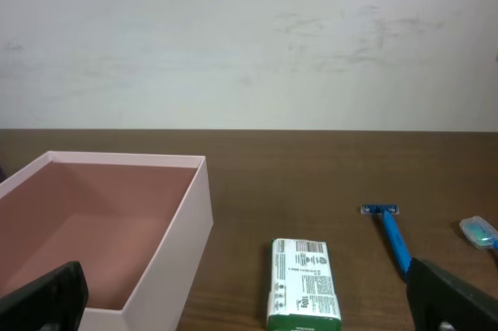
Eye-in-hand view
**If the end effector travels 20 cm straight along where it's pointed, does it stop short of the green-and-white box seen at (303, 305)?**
no

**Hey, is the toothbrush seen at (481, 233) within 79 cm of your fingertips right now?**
yes

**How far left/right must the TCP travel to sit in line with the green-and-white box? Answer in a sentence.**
Measured sideways from the fingers, the position of the green-and-white box is 5.0 cm right.

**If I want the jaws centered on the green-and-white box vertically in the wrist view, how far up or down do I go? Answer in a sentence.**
In the tool frame, the green-and-white box's up/down displacement from the approach line is 13.3 cm down.

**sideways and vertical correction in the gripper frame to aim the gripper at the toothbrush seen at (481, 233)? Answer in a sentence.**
The in-plane displacement from the gripper axis to the toothbrush seen at (481, 233) amounts to 25.3 cm right and 13.3 cm down.

